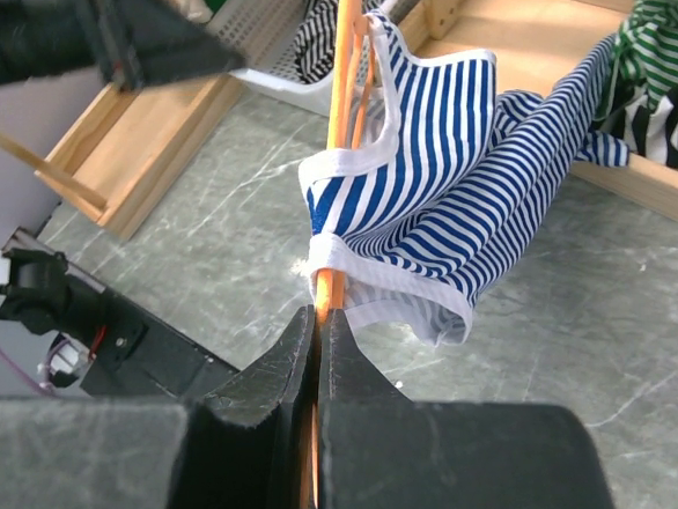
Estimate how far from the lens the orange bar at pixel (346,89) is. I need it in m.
0.199 meters
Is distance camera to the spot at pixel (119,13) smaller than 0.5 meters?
yes
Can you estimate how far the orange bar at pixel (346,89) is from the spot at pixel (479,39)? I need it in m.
0.502 meters
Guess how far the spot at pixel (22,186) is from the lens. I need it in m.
0.787 meters
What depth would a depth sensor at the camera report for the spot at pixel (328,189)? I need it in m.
0.170 meters
